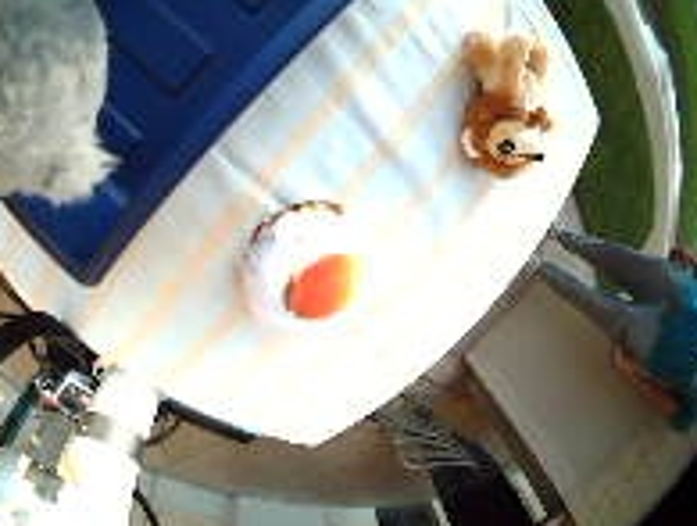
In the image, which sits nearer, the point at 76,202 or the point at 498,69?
the point at 76,202

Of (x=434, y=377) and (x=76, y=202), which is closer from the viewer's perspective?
(x=76, y=202)

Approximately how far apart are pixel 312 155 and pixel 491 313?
1.809 meters

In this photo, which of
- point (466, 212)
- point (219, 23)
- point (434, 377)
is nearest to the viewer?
point (219, 23)

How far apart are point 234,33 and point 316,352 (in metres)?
0.345

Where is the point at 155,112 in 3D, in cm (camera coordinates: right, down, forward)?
(-15.7, -11.3, 15.8)

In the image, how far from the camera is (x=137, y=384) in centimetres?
31.9

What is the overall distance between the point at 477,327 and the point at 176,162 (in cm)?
191.0

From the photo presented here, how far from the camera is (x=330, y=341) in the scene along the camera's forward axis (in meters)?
0.331

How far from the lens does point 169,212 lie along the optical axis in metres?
0.208

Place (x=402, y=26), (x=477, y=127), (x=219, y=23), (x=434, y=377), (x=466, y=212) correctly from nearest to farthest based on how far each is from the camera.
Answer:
(x=219, y=23)
(x=402, y=26)
(x=477, y=127)
(x=466, y=212)
(x=434, y=377)

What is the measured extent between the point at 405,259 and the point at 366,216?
0.071m

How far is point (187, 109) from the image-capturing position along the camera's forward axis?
0.165 m

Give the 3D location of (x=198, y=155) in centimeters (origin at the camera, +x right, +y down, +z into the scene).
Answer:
(-7.5, -5.0, 11.3)

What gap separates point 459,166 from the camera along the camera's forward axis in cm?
26.7

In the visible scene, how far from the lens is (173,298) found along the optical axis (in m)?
0.253

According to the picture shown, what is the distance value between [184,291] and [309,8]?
0.889 ft

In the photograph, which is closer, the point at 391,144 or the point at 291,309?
the point at 291,309

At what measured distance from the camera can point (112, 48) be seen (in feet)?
0.379

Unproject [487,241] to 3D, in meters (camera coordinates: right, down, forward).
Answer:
(0.173, -0.017, 0.330)

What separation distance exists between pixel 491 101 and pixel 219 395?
462 millimetres

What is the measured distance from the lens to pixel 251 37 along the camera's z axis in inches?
5.96

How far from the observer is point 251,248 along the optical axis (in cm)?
20.6
